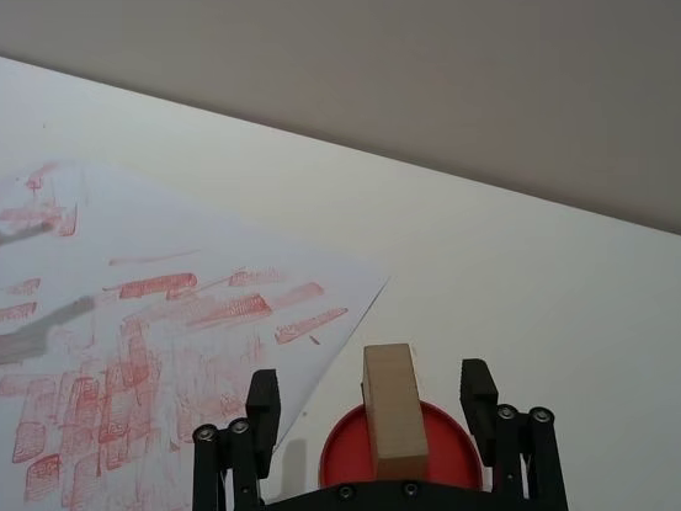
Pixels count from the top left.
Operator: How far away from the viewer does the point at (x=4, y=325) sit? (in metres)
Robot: 0.263 metres
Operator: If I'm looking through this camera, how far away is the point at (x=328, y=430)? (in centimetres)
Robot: 22.0 centimetres
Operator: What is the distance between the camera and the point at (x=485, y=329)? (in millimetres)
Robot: 262 millimetres
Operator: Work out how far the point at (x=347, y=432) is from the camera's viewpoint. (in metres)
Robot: 0.212 metres
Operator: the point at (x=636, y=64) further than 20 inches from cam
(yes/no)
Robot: No
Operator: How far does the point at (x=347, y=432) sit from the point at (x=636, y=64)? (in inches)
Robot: 10.1 inches
